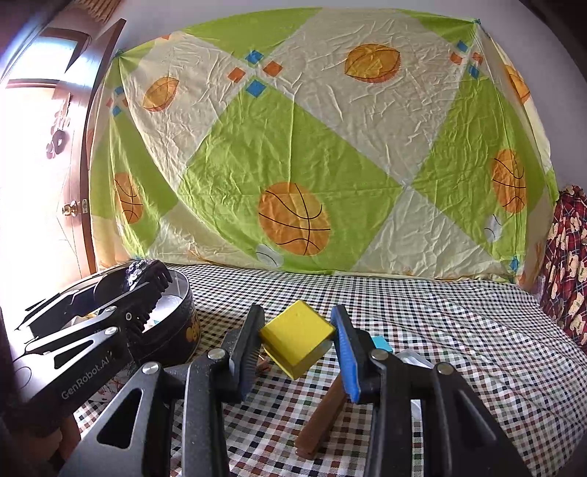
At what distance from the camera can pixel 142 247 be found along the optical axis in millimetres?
551

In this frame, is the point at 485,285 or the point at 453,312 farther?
the point at 485,285

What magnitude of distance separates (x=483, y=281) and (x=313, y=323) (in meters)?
0.52

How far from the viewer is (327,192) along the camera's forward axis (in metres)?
0.44

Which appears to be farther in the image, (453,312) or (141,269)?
(453,312)

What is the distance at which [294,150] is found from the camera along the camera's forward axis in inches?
16.93

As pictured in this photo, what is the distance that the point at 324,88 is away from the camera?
1.259ft

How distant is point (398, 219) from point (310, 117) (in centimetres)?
28.3

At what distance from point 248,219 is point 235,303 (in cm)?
19.5

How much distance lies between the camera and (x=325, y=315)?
34.8 cm

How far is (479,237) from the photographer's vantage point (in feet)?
1.30

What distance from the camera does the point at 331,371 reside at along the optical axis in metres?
0.23

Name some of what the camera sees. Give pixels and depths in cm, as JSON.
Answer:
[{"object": "brown bar", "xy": [323, 418], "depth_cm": 14.3}, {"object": "checkered tablecloth", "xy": [459, 330], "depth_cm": 26.8}, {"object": "yellow block", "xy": [297, 336], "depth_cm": 9.8}, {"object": "tin", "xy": [183, 323], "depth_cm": 22.7}]

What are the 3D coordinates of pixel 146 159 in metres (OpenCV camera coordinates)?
(-0.431, -0.267, 0.502)

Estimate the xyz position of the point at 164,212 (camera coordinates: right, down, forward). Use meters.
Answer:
(-0.361, -0.110, 0.535)

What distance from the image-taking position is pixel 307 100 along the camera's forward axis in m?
0.40

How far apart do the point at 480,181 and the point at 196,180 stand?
66.8 centimetres

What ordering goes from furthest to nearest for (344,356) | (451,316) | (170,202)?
(170,202) → (451,316) → (344,356)
